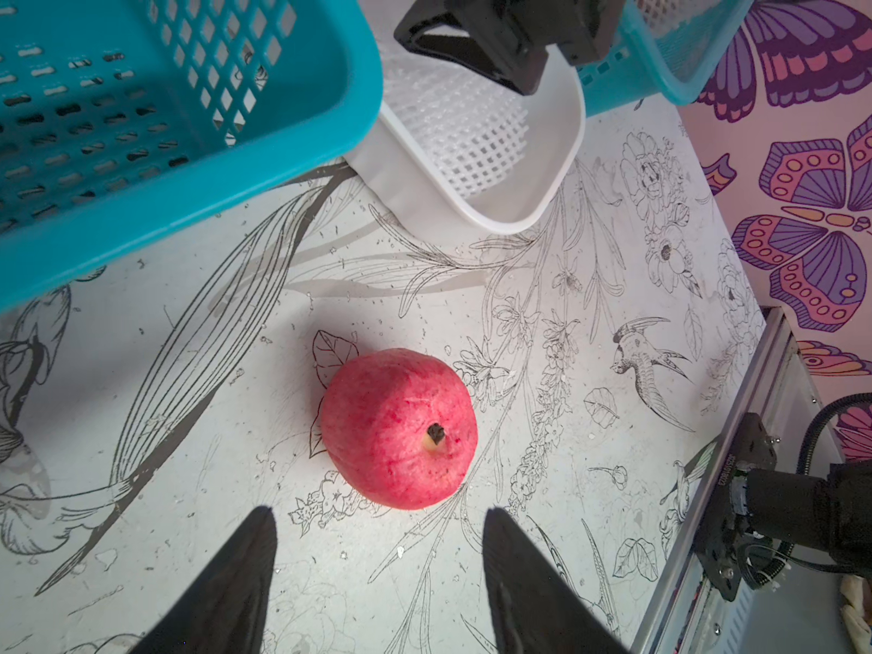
**Question:** Determine whether the apple seen at (x=398, y=418) is narrower than 0.06 m.
**Answer:** Nope.

**Question:** What depth does the camera see the apple seen at (x=398, y=418) at?
**Answer:** From the lens, the apple seen at (x=398, y=418) is about 0.154 m away.

